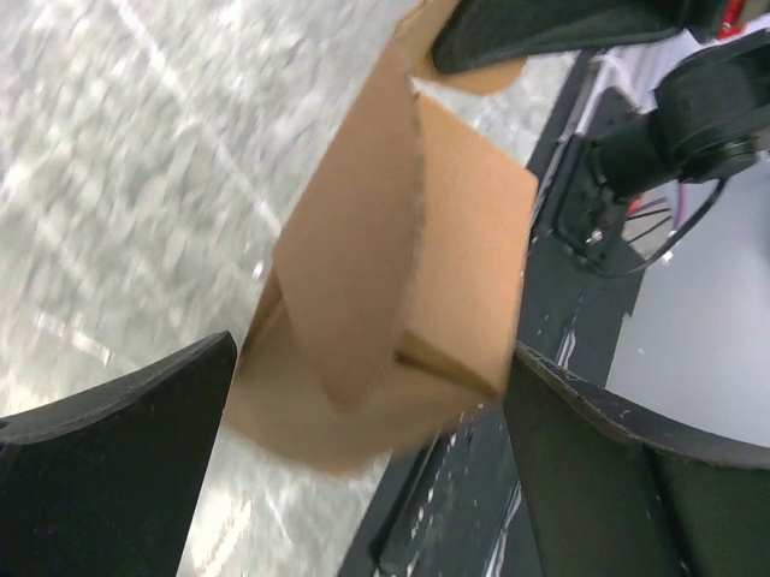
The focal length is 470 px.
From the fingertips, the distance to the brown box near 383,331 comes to 4.7 cm.
